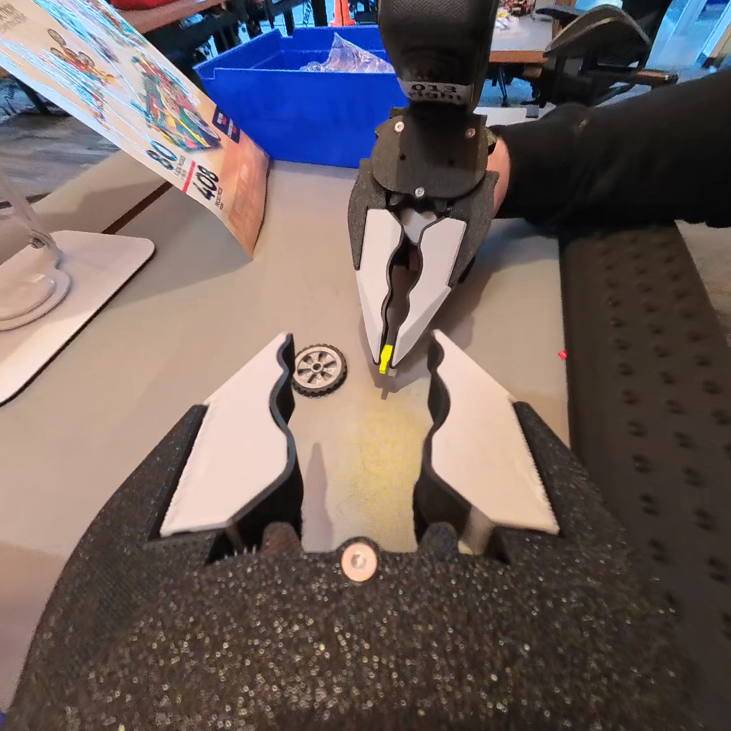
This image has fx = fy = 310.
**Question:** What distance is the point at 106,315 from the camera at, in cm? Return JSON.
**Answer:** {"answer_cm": 29.4}

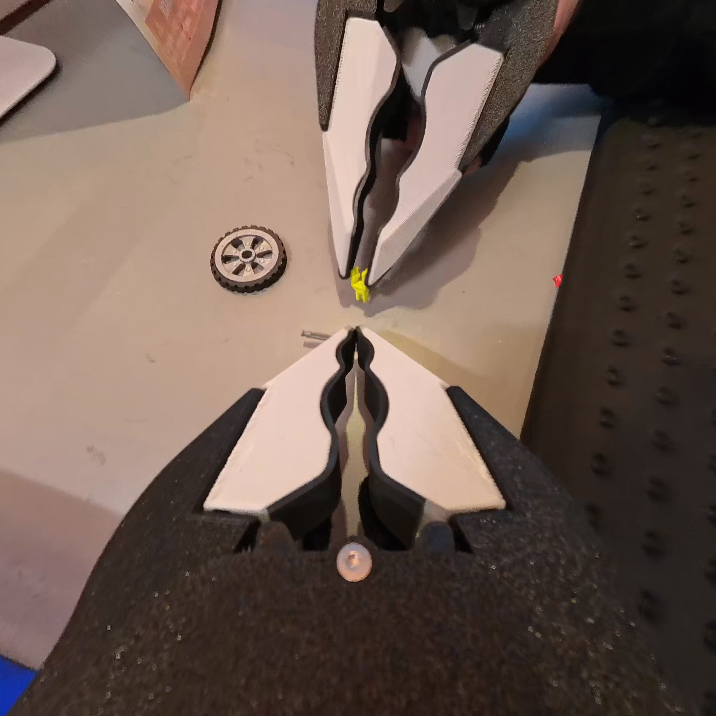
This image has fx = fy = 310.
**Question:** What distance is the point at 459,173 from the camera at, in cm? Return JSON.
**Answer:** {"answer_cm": 13.5}

